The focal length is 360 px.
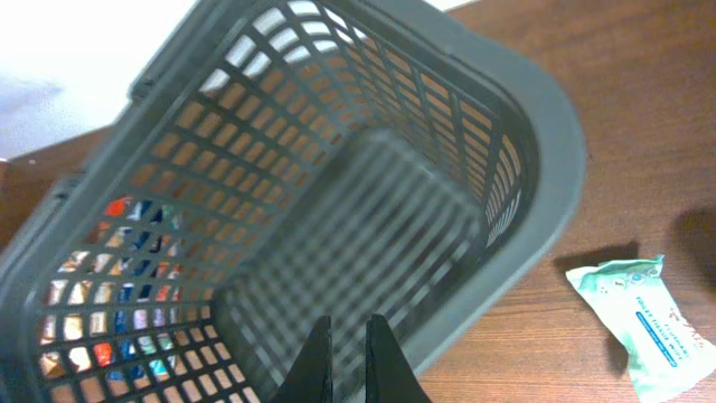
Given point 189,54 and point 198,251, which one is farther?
point 198,251

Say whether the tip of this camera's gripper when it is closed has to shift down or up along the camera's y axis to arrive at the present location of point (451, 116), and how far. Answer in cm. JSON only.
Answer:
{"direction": "up", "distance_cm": 9.6}

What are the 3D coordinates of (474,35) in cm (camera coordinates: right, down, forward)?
(6.4, -8.8, 19.3)

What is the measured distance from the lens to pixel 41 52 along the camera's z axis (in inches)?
21.22

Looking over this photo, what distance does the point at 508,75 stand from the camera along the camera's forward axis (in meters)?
0.18

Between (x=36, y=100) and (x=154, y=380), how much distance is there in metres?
0.60

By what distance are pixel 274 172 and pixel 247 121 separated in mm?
90

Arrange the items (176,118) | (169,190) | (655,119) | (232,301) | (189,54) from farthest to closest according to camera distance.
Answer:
(232,301)
(655,119)
(169,190)
(176,118)
(189,54)

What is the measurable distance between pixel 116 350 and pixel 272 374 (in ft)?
0.60

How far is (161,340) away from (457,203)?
0.39 meters

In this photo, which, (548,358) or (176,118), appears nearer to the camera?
(176,118)

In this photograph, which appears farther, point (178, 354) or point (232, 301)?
point (232, 301)

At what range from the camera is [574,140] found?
0.537 ft

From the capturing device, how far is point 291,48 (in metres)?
0.37

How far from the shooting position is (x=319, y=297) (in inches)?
18.44

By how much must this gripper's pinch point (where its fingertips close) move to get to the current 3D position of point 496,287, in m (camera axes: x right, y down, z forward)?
(0.064, 0.004, 0.067)

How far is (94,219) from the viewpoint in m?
0.33

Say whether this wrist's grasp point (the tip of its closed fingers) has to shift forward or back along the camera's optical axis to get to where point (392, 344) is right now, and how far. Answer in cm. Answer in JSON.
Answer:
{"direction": "back", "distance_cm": 2.0}

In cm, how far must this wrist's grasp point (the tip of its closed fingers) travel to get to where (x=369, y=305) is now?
36.0

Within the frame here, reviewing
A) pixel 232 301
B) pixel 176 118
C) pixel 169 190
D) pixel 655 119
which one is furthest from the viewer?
pixel 232 301

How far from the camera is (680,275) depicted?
358mm

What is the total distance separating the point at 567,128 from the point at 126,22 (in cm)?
57.2

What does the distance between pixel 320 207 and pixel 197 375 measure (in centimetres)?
24.6

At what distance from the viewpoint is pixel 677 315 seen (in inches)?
12.57

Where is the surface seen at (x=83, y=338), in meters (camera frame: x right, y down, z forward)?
(-0.266, 0.135, 0.352)

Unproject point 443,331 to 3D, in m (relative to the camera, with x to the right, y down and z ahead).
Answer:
(0.041, 0.061, 0.167)

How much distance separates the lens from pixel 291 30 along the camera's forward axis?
0.36 m
